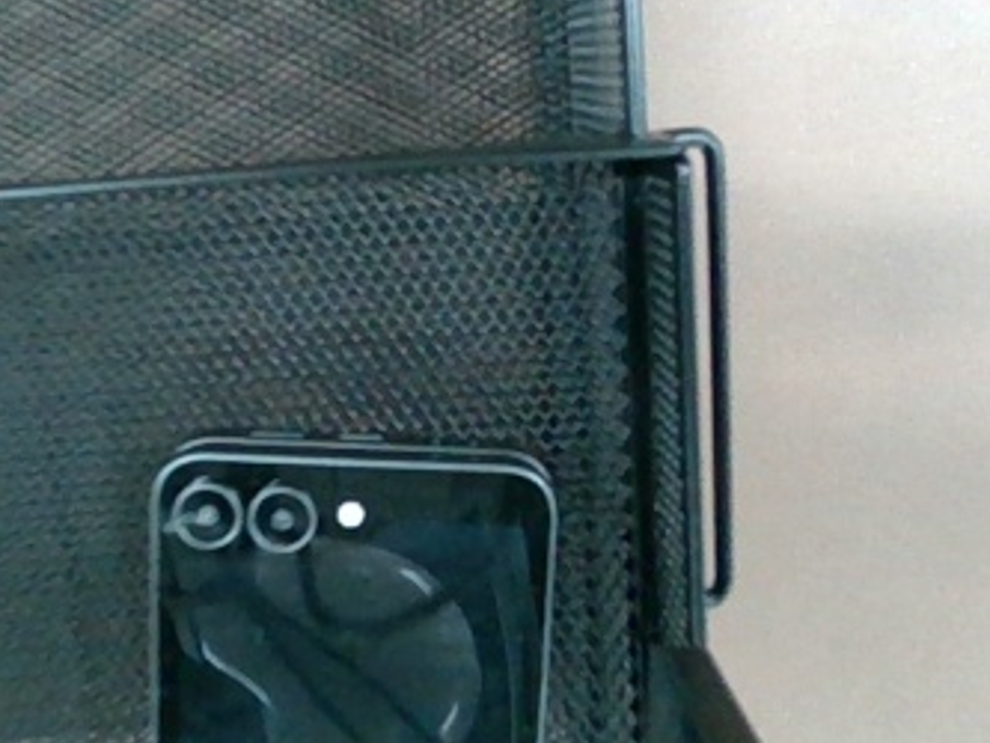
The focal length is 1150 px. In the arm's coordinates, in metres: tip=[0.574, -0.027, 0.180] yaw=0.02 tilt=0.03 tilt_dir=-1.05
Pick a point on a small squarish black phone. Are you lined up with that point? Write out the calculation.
Small squarish black phone: at (346, 664)
Going straight down, the gripper lands at: (330, 558)
Error right in the picture ≈ 0.002 m
Error up in the picture ≈ -0.020 m
Picture right, in the arm's axes = (cos(yaw), sin(yaw)) = (cos(0.02), sin(0.02)) = (1.000, 0.020)
Picture up, in the arm's axes = (-sin(yaw), cos(yaw)) = (-0.020, 1.000)
Move = error right × picture right + error up × picture up = 0.002 × (1.000, 0.020) + (-0.020) × (-0.020, 1.000) = (0.002, -0.020) m
Goal = tip + move = (0.574, -0.027) + (0.002, -0.020) = (0.576, -0.047) m
Length of the move = √(0.002² + (-0.020)²) = 0.02010 m
Lined up (within 0.02 m)? 0.02010 ≥ 0.02, so no
